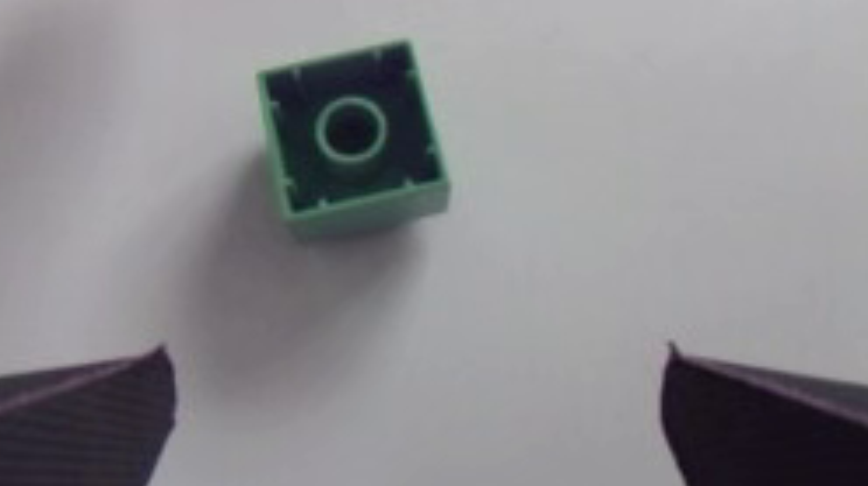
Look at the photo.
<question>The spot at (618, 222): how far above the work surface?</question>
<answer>0.0 in</answer>
